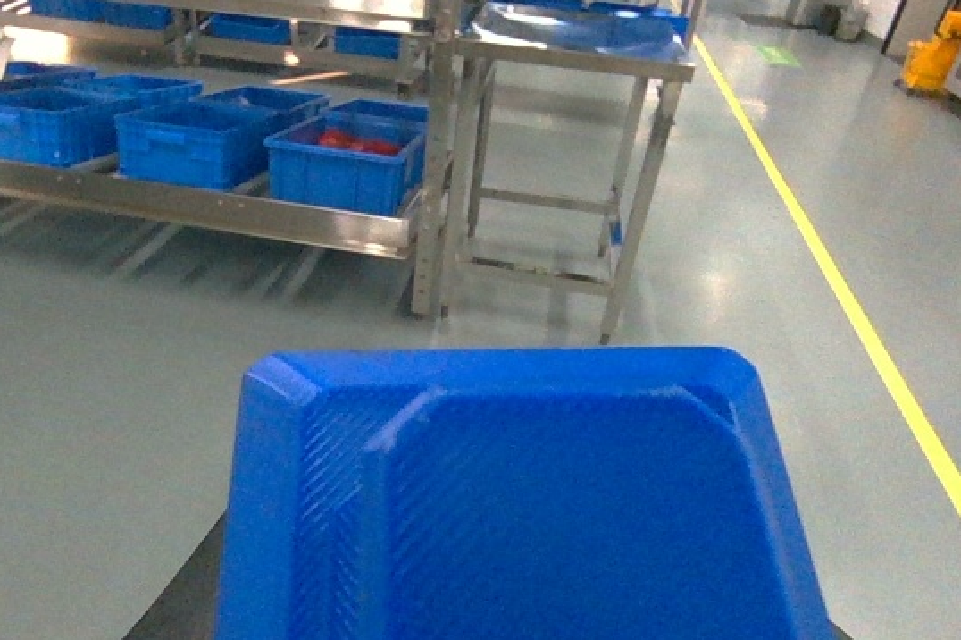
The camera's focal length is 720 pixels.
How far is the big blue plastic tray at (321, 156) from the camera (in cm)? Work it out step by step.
Actual size ≈ 38.2 cm
Edge pixels: (269, 149), (416, 171)
Apparent size = √((416 − 269)² + (171 − 149)²) = 149 px
Distance from the camera = focal length × actual size ÷ apparent size = 720 × 38.2 ÷ 149 = 184.6 cm
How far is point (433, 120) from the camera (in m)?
1.767
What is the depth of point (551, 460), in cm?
6.4
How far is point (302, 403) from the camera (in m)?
0.074
